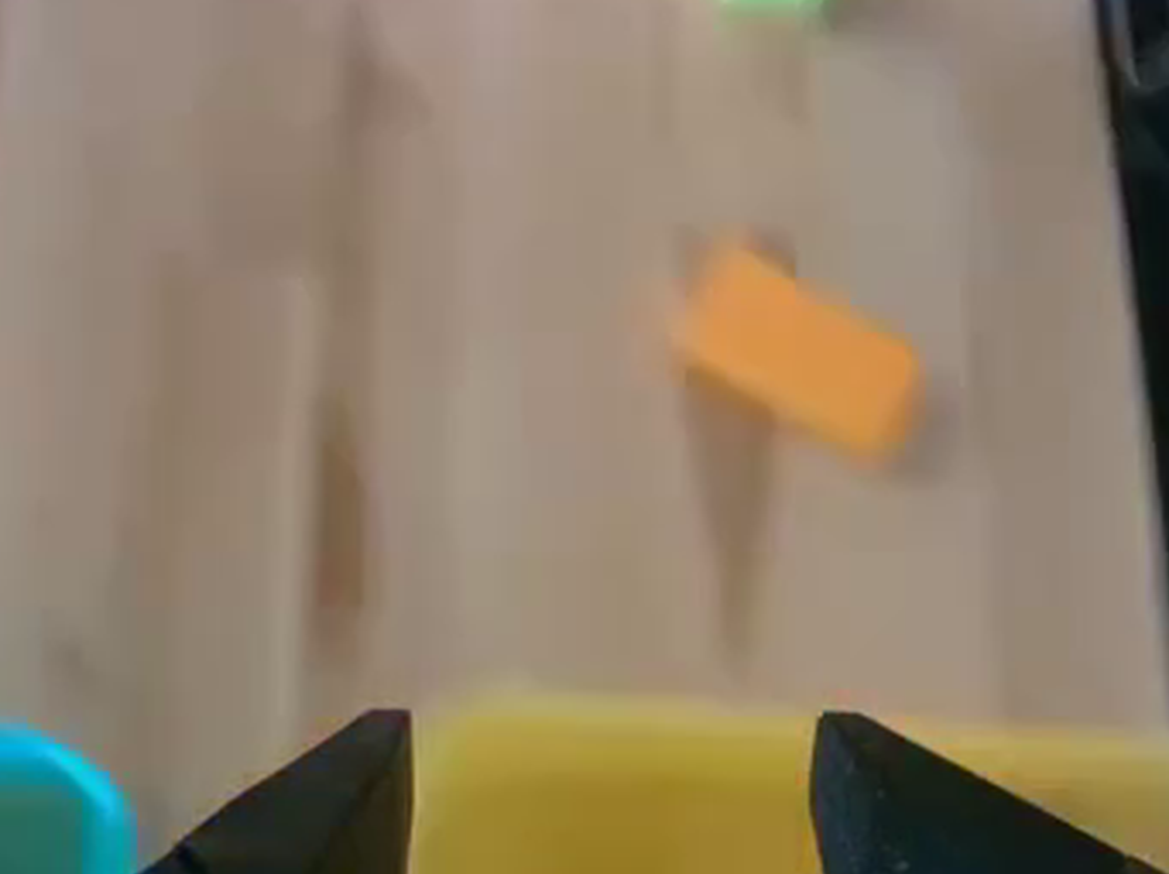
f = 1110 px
(1) Width of the orange block at (776, 341) please.
Solution: 3.2 centimetres
(2) How long is the orange block at (776, 341) from one end to the other?
Solution: 6.3 centimetres
